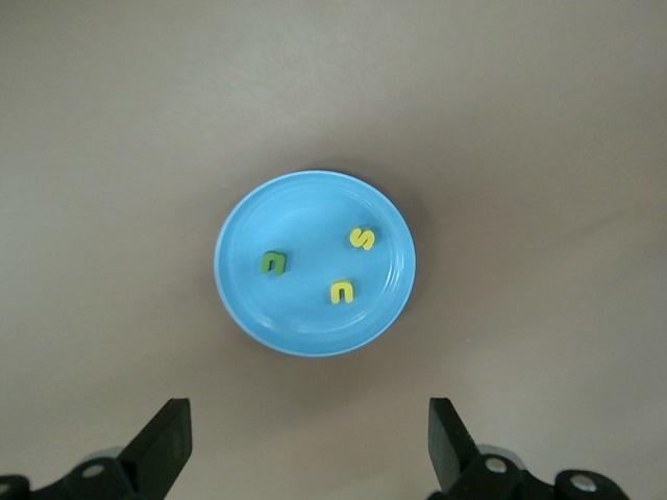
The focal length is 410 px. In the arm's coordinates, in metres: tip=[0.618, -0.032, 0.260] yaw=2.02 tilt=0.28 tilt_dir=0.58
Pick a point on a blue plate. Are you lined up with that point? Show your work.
Blue plate: at (299, 216)
Spot straight below the gripper: (315, 224)
Error right in the image ≈ -0.016 m
Error up in the image ≈ 0.009 m
Image right, in the arm's axes = (cos(yaw), sin(yaw)) = (cos(2.02), sin(2.02)) = (-0.434, 0.901)
Image up, in the arm's axes = (-sin(yaw), cos(yaw)) = (-0.901, -0.434)
Move = error right × image right + error up × image up = -0.016 × (-0.434, 0.901) + 0.009 × (-0.901, -0.434) = (-0.001, -0.018) m
Target = tip + move = (0.618, -0.032) + (-0.001, -0.018) = (0.617, -0.050) m
Length of the move = √((-0.001)² + (-0.018)²) = 0.018 m
Lined up (within 0.02 m)? 0.018 < 0.02, so yes
